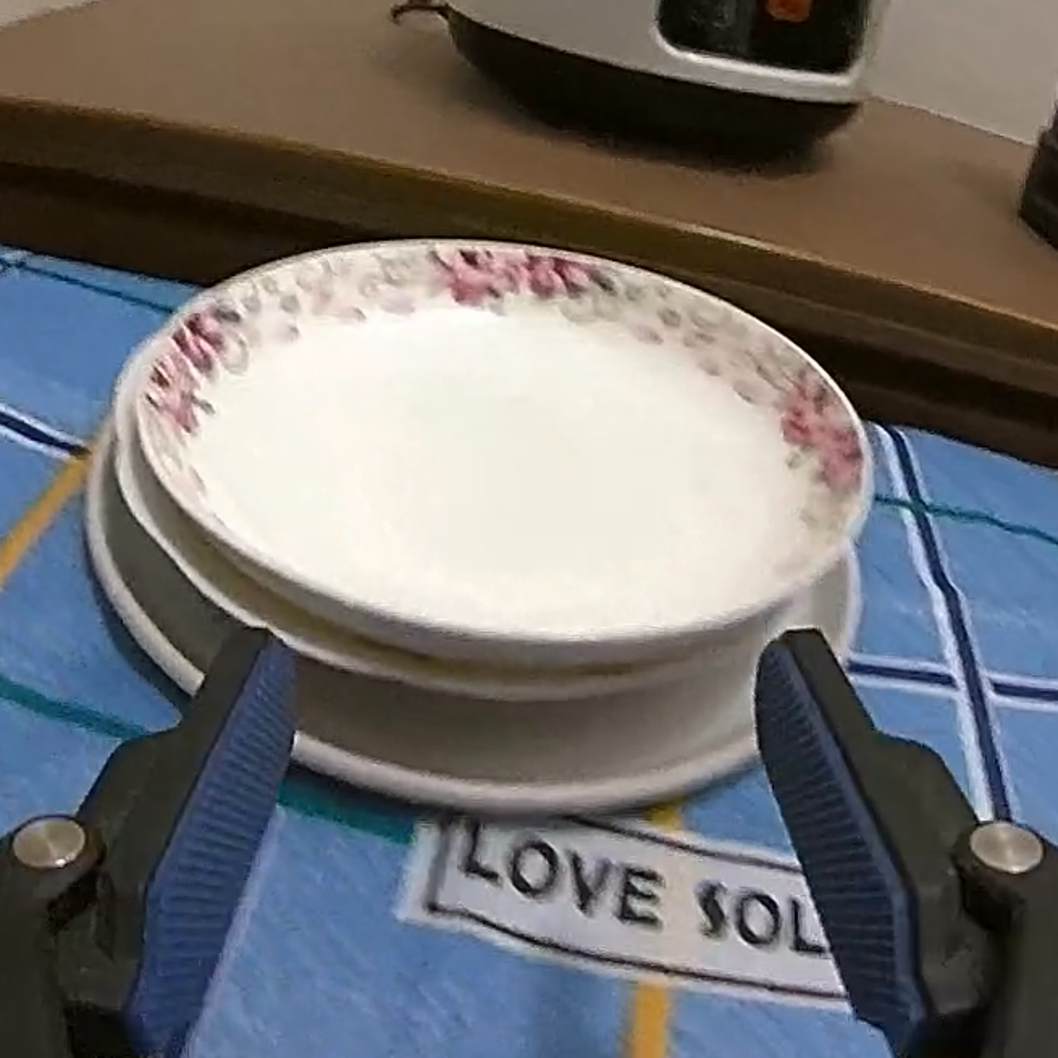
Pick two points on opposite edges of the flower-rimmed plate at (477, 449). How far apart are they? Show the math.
Physical size ≈ 16.5 cm
Edge pixels: (134, 405), (865, 503)
Size in pixels = √((865 − 134)² + (503 − 405)²) = 738 px
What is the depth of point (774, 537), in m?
0.229
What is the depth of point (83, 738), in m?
0.175
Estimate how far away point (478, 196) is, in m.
0.350
